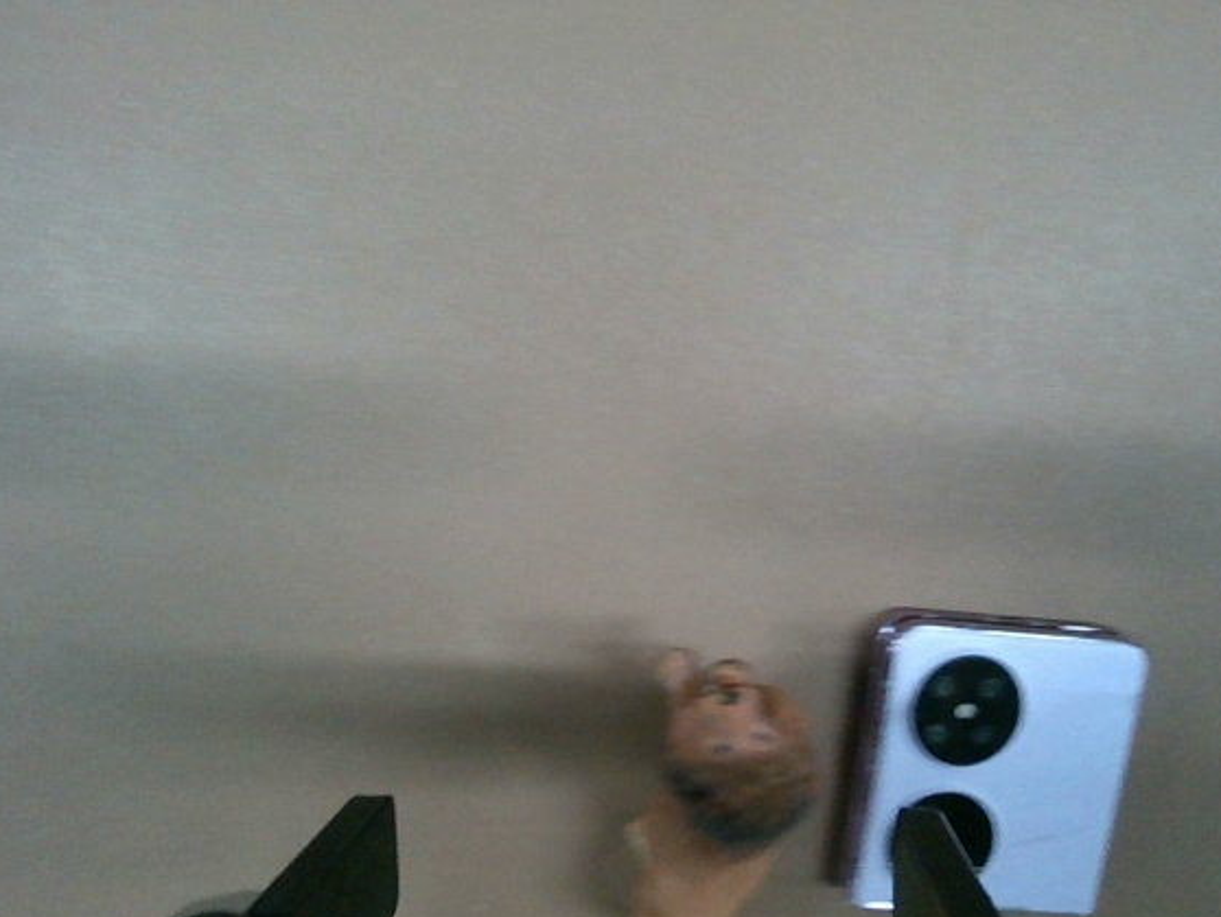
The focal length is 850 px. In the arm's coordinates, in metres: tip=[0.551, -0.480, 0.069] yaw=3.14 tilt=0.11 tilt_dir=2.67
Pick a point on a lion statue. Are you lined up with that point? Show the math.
Lion statue: pixel (710, 821)
Where the gripper would land: (637, 723)
Error right in the picture ≈ 0.013 m
Error up in the picture ≈ 0.003 m
Picture right, in the arm's axes = (cos(yaw), sin(yaw)) = (cos(3.14), sin(3.14)) = (-1.000, 0.002)
Picture up, in the arm's axes = (-sin(yaw), cos(yaw)) = (-0.002, -1.000)
Move = error right × picture right + error up × picture up = 0.013 × (-1.000, 0.002) + 0.003 × (-0.002, -1.000) = (-0.013, -0.003) m
New position = tip + move = (0.551, -0.480) + (-0.013, -0.003) = (0.538, -0.483) m
Distance to move = √((-0.013)² + (-0.003)²) = 0.013 m
Lined up (within 0.02 m)? 0.013 < 0.02, so yes
